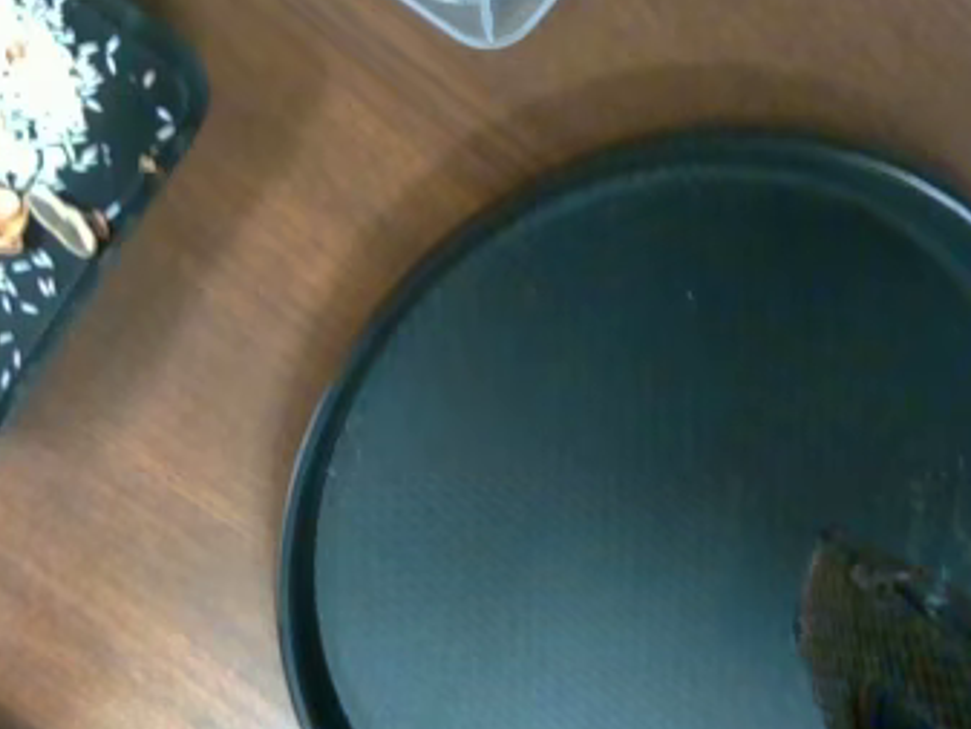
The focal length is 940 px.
Is the black tray located at (x=733, y=352) leftwards compared to the claw?
Answer: Nope
Tell me whether the jaws would still fall short of the black tray located at (x=733, y=352) once pushed 600 mm along their axis.
Answer: Nope
